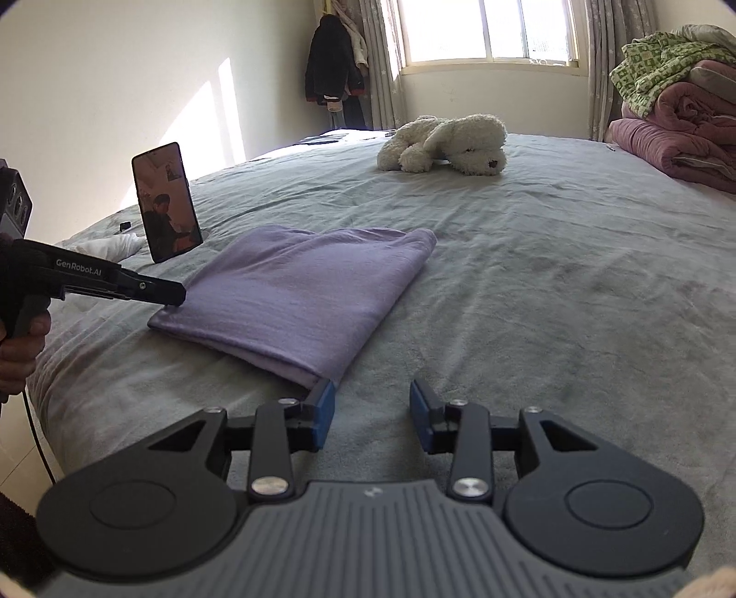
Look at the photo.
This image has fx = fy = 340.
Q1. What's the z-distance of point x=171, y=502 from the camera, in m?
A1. 0.047 m

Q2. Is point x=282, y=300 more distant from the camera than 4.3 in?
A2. Yes

